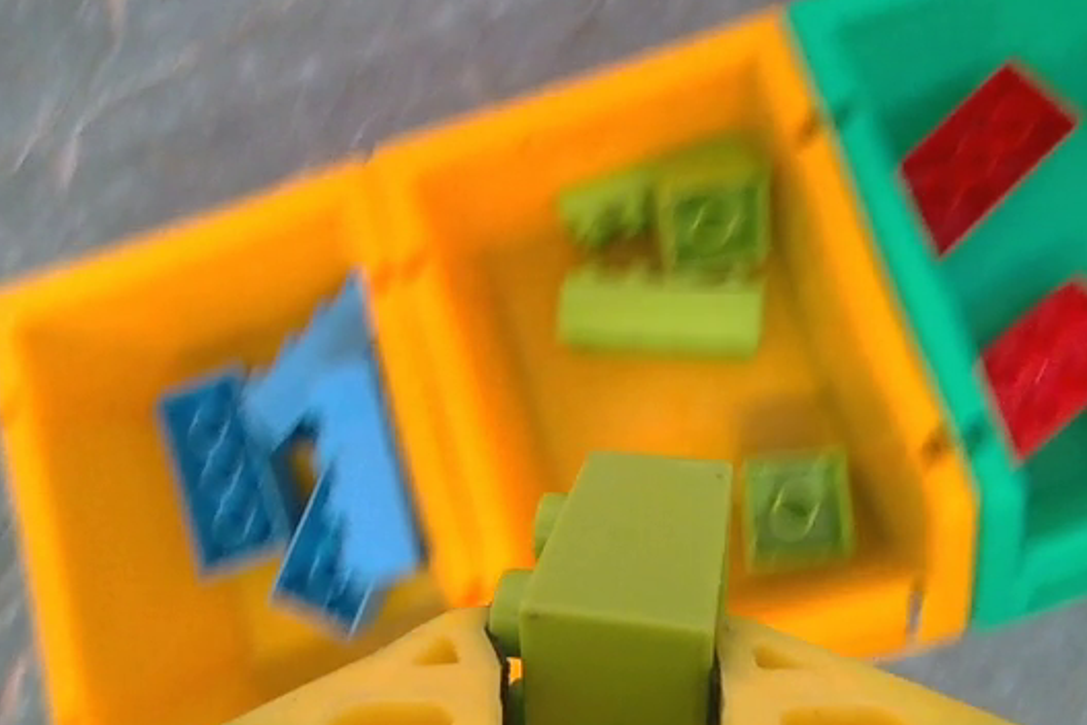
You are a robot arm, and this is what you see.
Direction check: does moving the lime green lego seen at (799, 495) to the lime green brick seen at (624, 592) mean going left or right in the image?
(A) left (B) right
(A) left
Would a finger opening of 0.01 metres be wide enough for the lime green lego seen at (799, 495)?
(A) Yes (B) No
(B) No
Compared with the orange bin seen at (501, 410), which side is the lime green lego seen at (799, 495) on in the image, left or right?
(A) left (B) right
(B) right
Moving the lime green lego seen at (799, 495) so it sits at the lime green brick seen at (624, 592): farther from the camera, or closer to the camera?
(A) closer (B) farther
(A) closer
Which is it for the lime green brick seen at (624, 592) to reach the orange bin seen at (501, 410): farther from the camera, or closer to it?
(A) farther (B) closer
(A) farther
